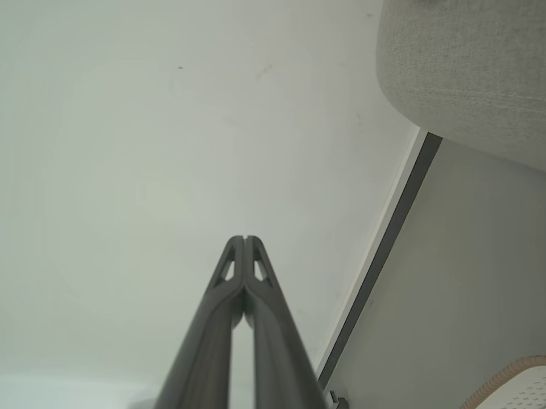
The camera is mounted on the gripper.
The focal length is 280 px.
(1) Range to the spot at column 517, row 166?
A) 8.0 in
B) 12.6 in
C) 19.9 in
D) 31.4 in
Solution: C
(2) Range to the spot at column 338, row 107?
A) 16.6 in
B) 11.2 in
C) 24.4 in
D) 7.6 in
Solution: C
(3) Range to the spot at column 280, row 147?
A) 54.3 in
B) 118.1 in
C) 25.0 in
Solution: C
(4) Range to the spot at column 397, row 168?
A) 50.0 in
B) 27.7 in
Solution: B
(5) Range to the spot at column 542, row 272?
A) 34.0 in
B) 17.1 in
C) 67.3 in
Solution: B
